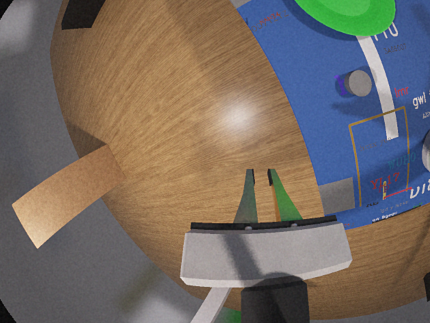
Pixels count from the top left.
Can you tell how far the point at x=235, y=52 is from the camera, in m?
That's 0.74 metres.
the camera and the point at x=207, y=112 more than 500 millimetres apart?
yes
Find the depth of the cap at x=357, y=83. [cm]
I'd estimate 13 centimetres.
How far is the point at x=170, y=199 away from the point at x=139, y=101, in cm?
I'd say 99 centimetres.
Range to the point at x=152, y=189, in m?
The camera is 1.73 metres from the point at x=152, y=189.
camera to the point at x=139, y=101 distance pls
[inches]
Approximately 49 inches.
